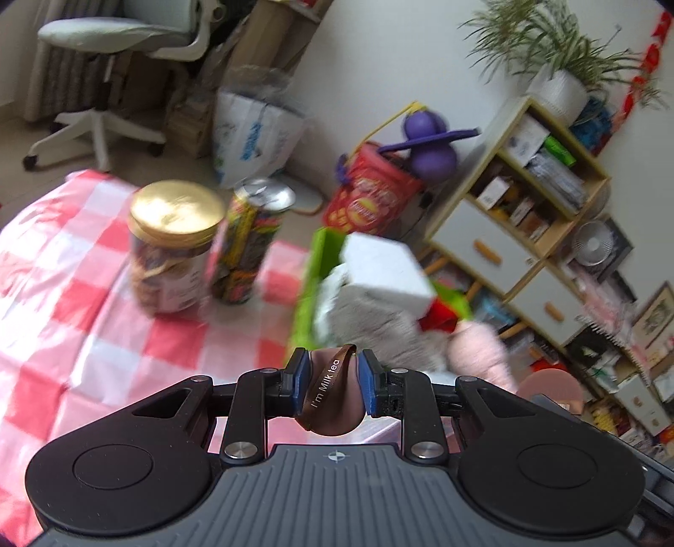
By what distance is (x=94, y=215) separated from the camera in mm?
305

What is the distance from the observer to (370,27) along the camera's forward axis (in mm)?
931

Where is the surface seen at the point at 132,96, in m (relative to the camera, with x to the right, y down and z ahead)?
(-0.981, -0.871, 1.113)

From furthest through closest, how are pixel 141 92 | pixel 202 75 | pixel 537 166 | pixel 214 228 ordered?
pixel 141 92, pixel 202 75, pixel 537 166, pixel 214 228

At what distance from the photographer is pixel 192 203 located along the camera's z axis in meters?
0.249

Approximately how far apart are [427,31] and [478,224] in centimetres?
74.4

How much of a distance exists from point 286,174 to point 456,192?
2.300 ft

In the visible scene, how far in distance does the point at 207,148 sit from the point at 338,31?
0.706 metres

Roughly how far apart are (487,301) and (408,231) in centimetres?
41.9

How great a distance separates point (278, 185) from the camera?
295 mm

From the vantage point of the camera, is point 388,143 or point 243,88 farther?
point 388,143

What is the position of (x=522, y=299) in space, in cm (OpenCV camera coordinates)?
(68.4, 9.0, 101.9)

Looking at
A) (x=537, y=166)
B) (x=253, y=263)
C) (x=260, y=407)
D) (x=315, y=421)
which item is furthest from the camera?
(x=537, y=166)

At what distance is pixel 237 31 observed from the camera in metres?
0.800

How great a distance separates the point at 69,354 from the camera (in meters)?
0.193

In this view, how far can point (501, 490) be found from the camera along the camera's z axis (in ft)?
0.139

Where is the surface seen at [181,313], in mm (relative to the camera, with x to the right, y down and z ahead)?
(-155, 39, 286)

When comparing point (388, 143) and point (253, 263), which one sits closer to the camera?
point (253, 263)

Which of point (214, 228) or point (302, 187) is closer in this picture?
point (214, 228)

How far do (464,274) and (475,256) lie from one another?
0.130 m

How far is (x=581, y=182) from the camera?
766 millimetres

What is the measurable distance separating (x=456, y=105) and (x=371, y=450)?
120.6cm

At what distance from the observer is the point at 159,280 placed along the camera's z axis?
0.241 m
